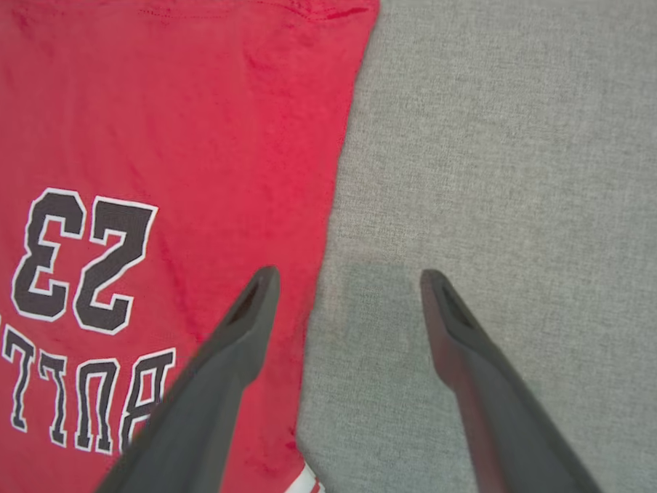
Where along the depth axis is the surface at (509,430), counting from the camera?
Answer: Close to 6.1 centimeters.
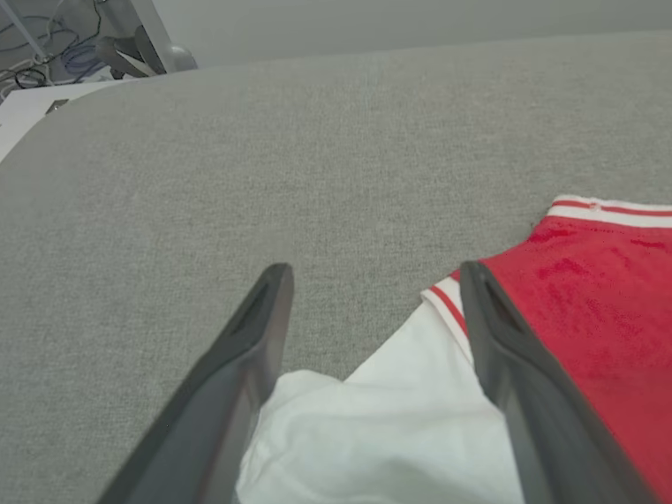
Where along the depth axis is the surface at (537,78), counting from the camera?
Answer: Close to 29.2 centimeters.
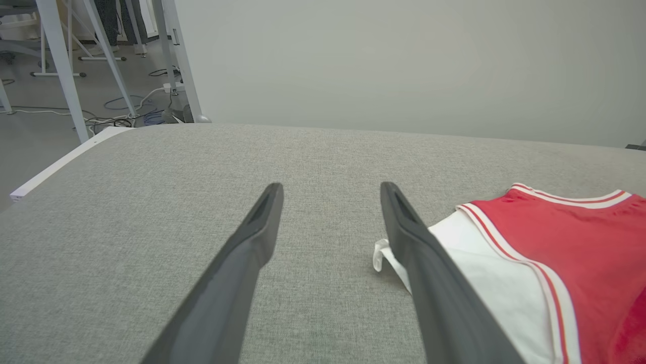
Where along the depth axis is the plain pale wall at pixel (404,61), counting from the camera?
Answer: Close to 54.1 centimeters.
